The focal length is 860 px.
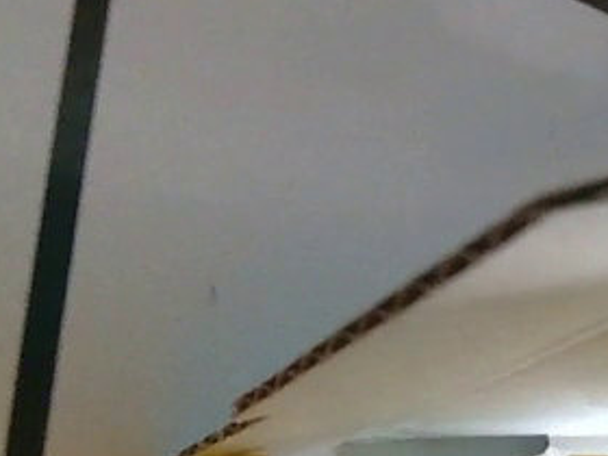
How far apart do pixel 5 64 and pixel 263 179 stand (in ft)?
0.105

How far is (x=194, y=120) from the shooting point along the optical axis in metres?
0.102

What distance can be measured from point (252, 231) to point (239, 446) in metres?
0.025

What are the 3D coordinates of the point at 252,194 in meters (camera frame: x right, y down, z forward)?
(-0.006, -0.004, 0.106)

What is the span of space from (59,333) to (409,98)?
5.6 centimetres

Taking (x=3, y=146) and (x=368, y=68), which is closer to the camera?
(x=3, y=146)

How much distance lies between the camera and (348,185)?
0.113 m

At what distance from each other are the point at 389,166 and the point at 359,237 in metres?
0.011

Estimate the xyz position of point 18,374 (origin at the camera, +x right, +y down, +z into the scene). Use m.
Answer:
(-0.029, 0.015, 0.092)

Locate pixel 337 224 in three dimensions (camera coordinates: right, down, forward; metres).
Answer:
(0.005, -0.001, 0.113)

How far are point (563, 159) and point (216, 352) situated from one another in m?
0.067

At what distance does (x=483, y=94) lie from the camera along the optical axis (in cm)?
12.7

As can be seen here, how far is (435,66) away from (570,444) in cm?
6.3

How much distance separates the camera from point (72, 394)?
9.4cm

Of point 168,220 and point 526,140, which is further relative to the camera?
point 526,140

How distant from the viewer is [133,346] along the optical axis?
0.322 feet

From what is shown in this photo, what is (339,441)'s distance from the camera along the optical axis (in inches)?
4.38

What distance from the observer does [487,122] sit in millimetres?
127

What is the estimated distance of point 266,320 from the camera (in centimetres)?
10.7

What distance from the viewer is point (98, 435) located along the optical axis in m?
0.096

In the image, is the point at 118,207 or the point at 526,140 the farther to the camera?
the point at 526,140
